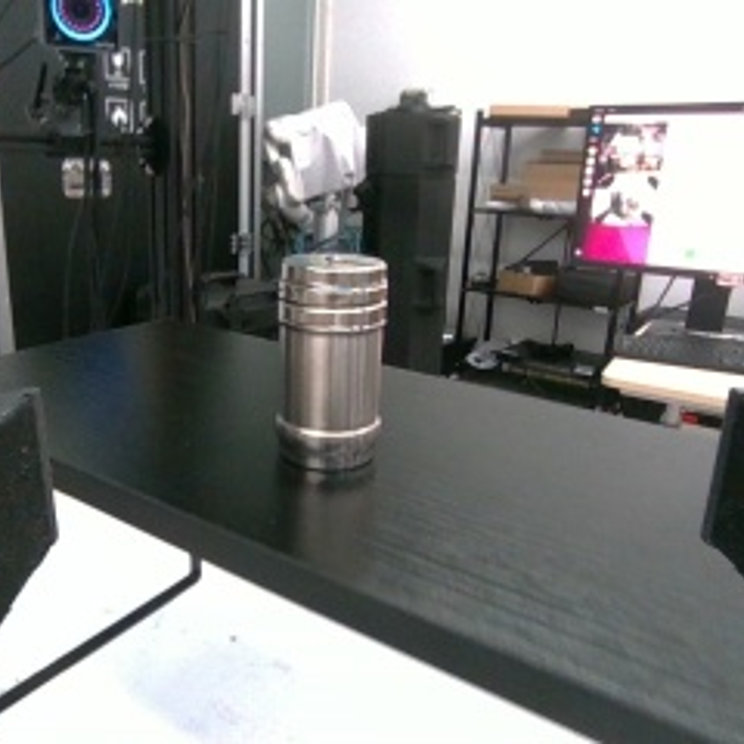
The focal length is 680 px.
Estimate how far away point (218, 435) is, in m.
0.29
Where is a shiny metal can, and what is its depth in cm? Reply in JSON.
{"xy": [333, 283], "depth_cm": 24.3}
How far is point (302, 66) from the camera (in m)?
3.21
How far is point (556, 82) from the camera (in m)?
2.89
